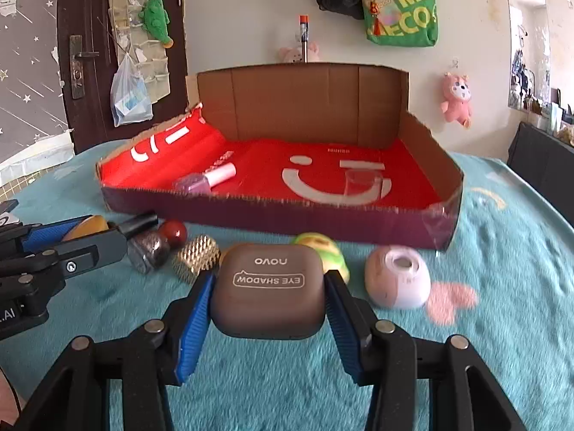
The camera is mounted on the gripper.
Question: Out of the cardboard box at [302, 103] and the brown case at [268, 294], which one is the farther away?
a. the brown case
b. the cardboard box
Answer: b.

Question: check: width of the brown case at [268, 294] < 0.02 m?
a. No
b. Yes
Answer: a.

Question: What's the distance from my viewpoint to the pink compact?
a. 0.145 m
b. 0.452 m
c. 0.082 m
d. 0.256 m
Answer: a.

